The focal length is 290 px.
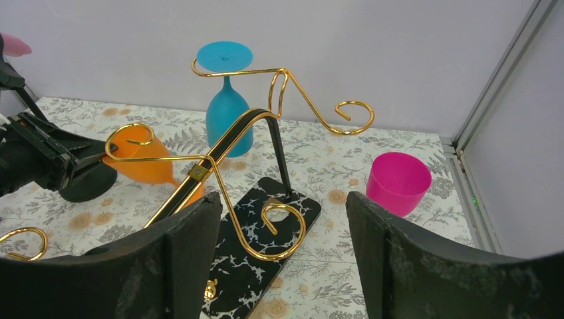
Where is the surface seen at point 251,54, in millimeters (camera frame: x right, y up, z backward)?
(-45, 149, -395)

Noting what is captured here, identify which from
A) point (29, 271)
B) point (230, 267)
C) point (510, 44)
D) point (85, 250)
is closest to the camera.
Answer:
point (29, 271)

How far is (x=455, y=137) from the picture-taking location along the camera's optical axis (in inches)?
28.33

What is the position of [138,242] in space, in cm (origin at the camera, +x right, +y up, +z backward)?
(-4.2, -2.3, -8.2)

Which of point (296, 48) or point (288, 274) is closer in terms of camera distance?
point (288, 274)

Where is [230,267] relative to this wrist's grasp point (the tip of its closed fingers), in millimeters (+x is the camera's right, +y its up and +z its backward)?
(-86, -149, -310)

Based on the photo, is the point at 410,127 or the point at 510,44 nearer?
the point at 510,44

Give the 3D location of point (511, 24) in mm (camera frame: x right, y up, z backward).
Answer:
(418, 254, -524)

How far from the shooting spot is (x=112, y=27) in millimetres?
641

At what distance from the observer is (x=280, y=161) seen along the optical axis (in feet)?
1.512

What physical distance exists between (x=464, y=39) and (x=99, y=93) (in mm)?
896

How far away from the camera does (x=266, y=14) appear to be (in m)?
0.576

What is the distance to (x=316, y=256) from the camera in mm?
493

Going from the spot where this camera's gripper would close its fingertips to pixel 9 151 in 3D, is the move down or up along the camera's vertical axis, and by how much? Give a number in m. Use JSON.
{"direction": "up", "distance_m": 0.033}

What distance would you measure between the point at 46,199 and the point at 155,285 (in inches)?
26.39

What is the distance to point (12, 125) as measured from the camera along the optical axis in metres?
0.355

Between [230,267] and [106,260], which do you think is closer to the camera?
[106,260]

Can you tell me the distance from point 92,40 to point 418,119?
31.57 inches

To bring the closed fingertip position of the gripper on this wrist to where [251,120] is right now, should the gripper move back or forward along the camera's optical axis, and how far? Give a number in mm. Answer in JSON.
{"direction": "forward", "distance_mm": 174}

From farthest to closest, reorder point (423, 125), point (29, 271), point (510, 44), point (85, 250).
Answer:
point (423, 125) > point (510, 44) > point (85, 250) > point (29, 271)

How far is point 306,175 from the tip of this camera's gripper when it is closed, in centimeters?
47.6

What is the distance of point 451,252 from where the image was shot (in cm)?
6.9

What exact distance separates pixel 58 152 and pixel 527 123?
2.465ft

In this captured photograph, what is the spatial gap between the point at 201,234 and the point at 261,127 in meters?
0.631

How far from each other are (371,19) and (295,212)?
0.398 metres

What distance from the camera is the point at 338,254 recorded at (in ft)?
1.627

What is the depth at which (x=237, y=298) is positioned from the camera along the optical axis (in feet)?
1.400
